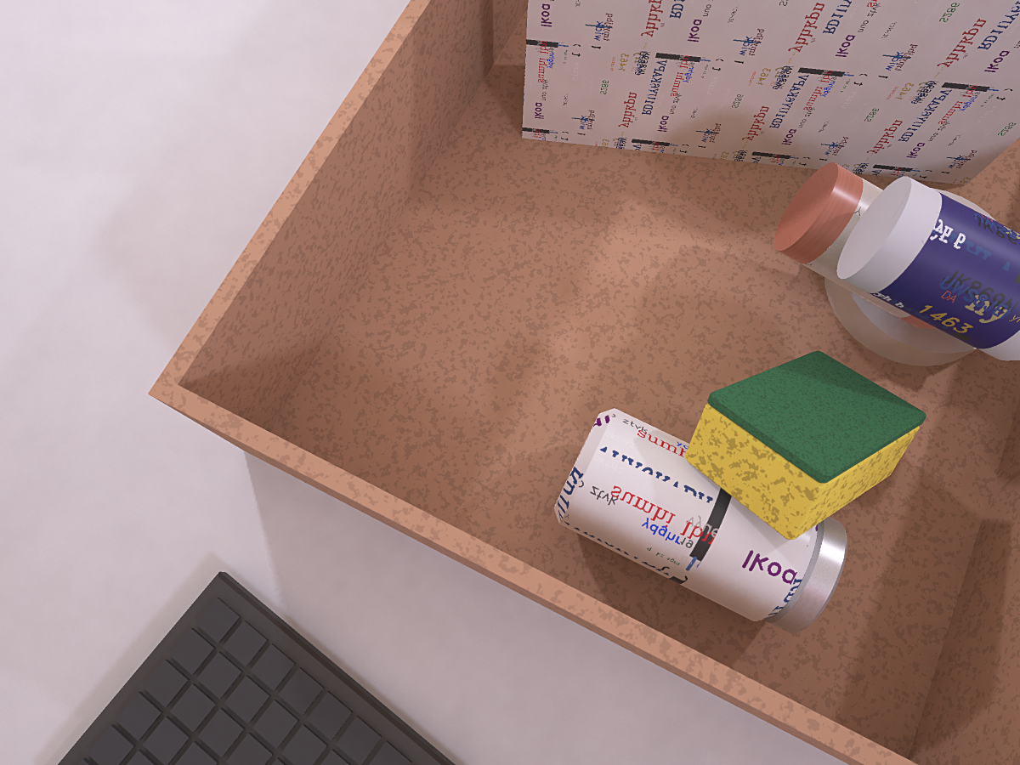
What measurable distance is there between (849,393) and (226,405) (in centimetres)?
30.4

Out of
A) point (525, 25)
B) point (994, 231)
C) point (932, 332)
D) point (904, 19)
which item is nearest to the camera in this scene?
point (994, 231)

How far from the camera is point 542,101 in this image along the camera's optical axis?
44.4 centimetres

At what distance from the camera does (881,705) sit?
15.22 inches

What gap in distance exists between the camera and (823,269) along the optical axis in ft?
1.29

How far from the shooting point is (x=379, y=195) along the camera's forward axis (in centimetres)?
41.8

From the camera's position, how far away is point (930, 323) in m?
0.35

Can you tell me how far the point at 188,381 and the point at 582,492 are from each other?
0.18 metres

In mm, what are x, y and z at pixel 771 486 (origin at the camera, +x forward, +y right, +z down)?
(324, 114, 46)

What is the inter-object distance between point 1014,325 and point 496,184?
0.956 ft

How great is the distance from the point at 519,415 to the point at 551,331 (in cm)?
5.5

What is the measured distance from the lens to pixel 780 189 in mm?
474

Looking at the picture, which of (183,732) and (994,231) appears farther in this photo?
(183,732)

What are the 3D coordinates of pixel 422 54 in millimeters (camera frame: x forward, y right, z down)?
(389, -46, -172)

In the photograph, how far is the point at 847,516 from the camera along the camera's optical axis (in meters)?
0.41

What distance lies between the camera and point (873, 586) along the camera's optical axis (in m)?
0.40

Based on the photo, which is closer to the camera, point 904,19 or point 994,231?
point 994,231

